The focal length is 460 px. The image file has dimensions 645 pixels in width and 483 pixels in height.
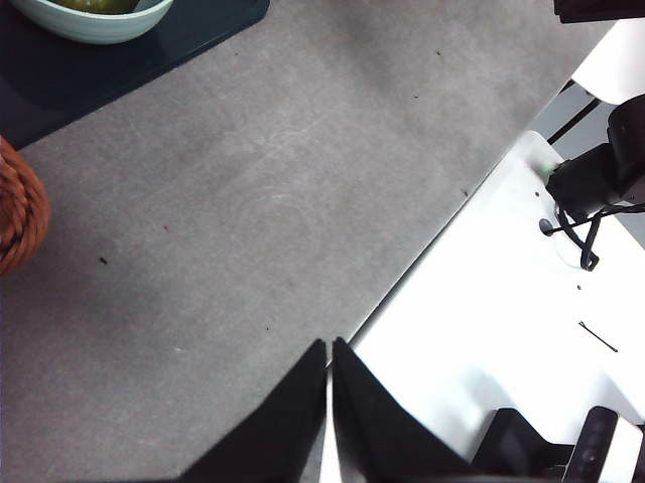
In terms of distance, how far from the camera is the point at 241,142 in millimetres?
352

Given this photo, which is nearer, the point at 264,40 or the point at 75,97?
the point at 75,97

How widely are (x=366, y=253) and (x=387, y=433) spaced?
0.296 meters

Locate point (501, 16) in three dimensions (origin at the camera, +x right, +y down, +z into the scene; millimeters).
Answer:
(212, -281, 571)

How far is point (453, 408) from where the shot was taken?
363 millimetres

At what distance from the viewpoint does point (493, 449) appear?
0.361 m

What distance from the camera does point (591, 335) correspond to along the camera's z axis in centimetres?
46.2

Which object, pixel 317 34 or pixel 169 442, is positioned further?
pixel 317 34

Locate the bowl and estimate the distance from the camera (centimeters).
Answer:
(91, 19), 28.3 centimeters

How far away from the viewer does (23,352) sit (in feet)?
0.820

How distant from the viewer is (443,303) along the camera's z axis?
1.283 ft

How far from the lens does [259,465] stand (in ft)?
0.228

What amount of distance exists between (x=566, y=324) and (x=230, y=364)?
0.334 meters

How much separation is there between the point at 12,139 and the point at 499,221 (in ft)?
1.320

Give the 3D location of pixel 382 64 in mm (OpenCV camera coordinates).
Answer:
(51, -174, 450)

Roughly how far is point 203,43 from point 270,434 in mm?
354

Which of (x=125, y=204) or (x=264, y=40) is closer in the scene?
(x=125, y=204)

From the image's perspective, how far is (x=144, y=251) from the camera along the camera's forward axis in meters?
0.295
